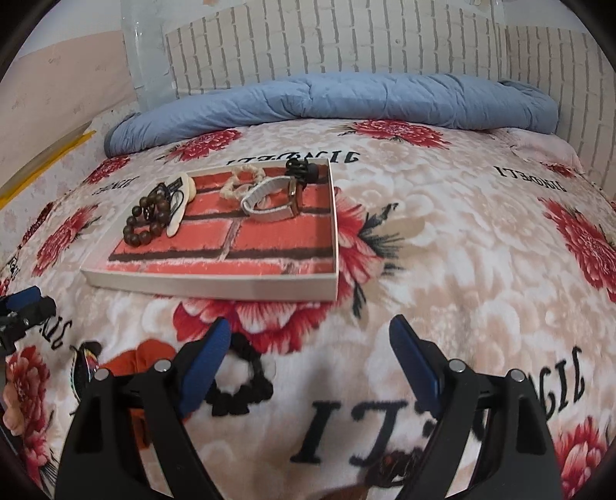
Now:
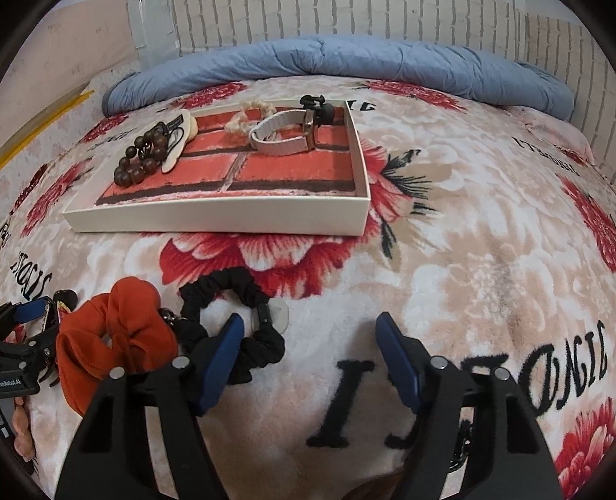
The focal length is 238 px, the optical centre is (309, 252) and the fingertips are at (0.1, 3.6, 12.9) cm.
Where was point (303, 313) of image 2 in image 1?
[287, 366]
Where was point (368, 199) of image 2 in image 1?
[338, 274]
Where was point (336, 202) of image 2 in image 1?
[313, 280]
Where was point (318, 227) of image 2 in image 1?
[300, 296]
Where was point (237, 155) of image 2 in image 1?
[232, 222]
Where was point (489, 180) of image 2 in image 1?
[462, 227]
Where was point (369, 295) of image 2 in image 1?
[339, 351]
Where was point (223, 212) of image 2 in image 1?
[222, 286]
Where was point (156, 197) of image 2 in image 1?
[165, 262]
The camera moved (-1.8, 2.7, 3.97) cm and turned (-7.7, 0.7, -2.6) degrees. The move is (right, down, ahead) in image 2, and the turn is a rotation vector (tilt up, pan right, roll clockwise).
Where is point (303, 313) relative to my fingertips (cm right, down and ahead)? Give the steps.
In image 1: (287, 366)
Lens distortion: too large to triangulate
Estimated depth: about 13.2 cm
Right of the camera = (x - centre x) * depth / focal length = (303 - 309) * 13.2 / 238 = -0.3 cm
Down from the camera = (y - centre y) * depth / focal length = (313 - 252) * 13.2 / 238 = 3.4 cm
Offset = (right, down, depth) - fingertips = (-0.3, 3.4, 13.2) - (0.1, 3.6, 12.9) = (-0.4, -0.2, 0.3) cm
Would the fingertips close on that exact spot? yes
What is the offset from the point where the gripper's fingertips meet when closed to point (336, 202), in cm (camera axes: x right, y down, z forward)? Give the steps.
In image 1: (313, 280)
Lens distortion: small
With the camera's turn undone = (313, 280) rotated by (7.7, -0.7, 2.6) degrees = (310, 248)
Shift in y = 248 - 202 = 46 px
Pixels from centre = 248 - 252 = -4 px
Depth = (focal length * move down - pixels from centre * move ahead) / shift = (238 * 2.7 - (-4) * 3.97) / 46 = (642.6 - (-15.88)) / 46 = 658.48 / 46 = 14.3 cm
Right of the camera = (x - centre x) * depth / focal length = (336 - 309) * 14.3 / 238 = 1.6 cm
Down from the camera = (y - centre y) * depth / focal length = (202 - 252) * 14.3 / 238 = -3.0 cm
Offset = (right, down, depth) - fingertips = (1.6, -3.0, 14.3) - (0.1, 3.6, 12.9) = (1.5, -6.6, 1.4) cm
Would the fingertips close on that exact spot? no
